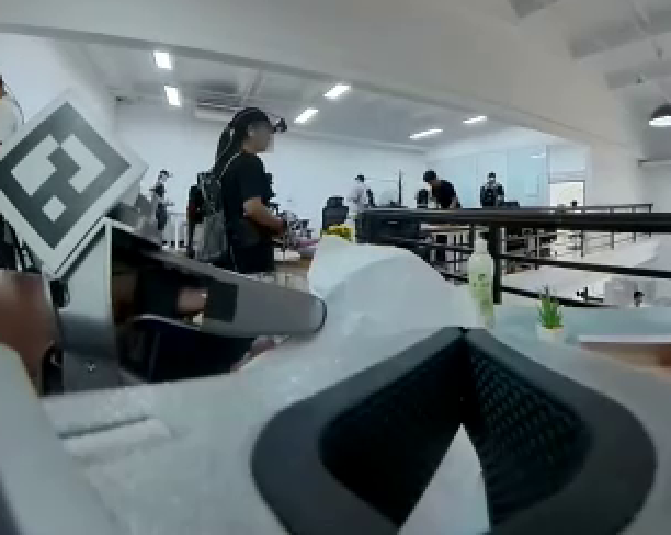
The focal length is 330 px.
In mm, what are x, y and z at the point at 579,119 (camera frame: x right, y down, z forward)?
(3613, -2143, 3735)

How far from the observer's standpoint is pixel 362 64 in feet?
8.810

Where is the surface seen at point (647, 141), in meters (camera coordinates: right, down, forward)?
(6.275, -2.296, 4.421)

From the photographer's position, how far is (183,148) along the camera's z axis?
20.271 feet

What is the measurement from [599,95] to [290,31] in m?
5.113

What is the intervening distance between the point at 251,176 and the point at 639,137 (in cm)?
721.7

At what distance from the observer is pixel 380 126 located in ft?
19.080

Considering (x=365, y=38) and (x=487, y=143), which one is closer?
(x=365, y=38)

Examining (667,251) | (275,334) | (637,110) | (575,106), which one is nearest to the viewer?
(275,334)

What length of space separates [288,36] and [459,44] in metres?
1.893

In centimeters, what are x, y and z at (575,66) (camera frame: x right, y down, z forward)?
(356.9, -304.2, 355.4)

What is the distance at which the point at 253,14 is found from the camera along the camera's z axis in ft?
7.652

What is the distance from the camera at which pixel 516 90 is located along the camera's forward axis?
3.270 metres

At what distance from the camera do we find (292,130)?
240.30 inches

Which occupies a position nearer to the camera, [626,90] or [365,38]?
[365,38]

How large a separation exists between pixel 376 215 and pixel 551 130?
3103 millimetres

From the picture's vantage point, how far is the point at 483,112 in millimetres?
3330

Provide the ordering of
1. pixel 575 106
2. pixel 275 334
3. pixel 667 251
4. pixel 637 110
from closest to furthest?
pixel 275 334
pixel 575 106
pixel 637 110
pixel 667 251

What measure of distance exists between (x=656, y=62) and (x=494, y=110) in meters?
3.376

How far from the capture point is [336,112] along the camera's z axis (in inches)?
232.32

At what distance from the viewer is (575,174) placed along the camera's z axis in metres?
4.283

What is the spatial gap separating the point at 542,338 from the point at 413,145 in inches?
235.77

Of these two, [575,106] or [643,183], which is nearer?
[575,106]
